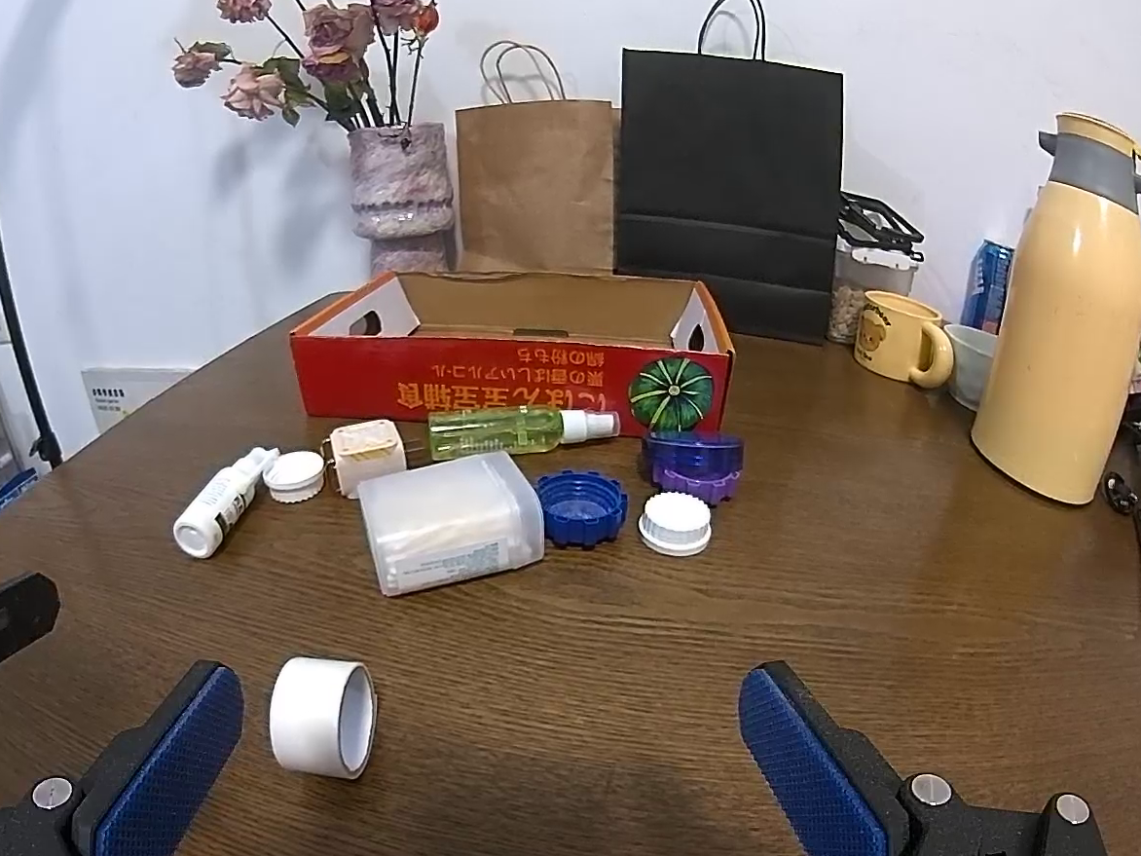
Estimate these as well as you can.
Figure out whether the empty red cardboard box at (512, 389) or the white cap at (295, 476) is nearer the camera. the white cap
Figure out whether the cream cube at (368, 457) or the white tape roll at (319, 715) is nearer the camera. the white tape roll
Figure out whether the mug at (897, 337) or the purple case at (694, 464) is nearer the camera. the purple case
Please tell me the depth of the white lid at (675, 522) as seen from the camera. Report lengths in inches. ~12 inches
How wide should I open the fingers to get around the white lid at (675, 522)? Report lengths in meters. ~0.04 meters
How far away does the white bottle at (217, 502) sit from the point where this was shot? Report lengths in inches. ~13 inches
